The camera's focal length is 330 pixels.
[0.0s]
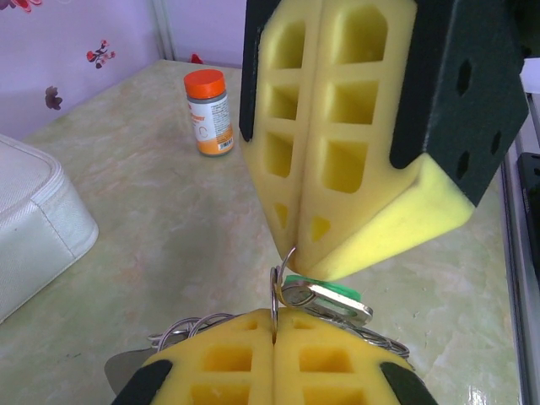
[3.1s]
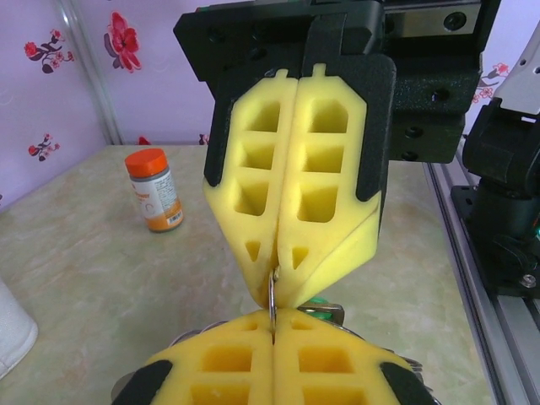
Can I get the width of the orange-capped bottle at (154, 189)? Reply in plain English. I'd put it at 5.2 cm.
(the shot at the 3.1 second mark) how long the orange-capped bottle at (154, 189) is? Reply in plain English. About 11.7 cm.
